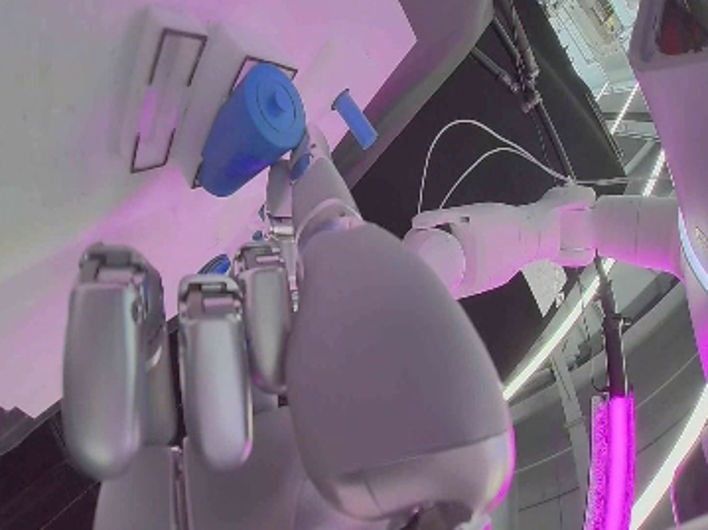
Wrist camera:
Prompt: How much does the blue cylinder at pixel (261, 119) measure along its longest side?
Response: 0.060 m

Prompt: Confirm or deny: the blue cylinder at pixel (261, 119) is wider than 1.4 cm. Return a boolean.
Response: true

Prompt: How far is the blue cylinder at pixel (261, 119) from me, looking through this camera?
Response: 0.099 m

